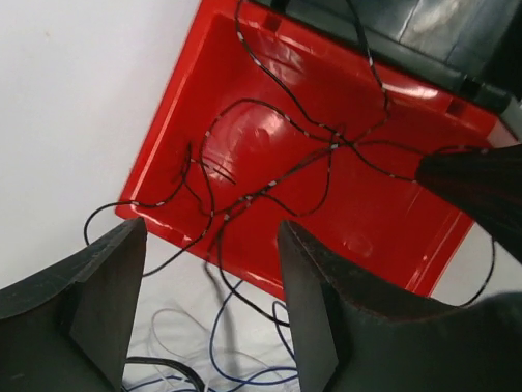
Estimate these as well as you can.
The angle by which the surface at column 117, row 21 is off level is 0°.
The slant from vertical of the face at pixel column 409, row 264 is 21°.
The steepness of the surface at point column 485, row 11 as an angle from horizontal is 1°.
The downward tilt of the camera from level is 78°.
